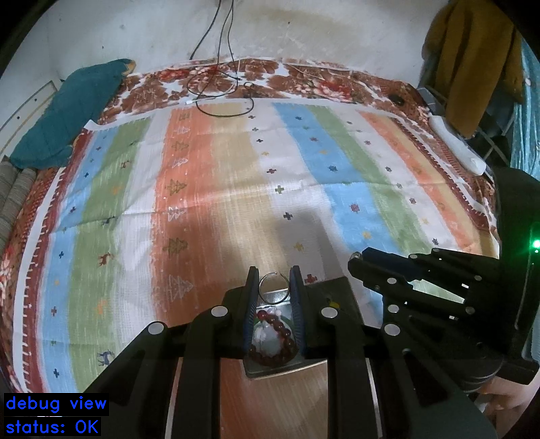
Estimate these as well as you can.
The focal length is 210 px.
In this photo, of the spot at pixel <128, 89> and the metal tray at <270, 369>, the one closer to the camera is the metal tray at <270, 369>.
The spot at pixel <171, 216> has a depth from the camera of 0.328m.
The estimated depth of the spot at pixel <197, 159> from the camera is 0.415m.
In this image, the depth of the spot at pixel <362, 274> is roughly 0.154m.
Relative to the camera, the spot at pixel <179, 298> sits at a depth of 0.249m.
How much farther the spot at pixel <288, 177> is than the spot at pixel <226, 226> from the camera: 0.076m.
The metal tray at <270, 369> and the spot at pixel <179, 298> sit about 0.154m from each other.
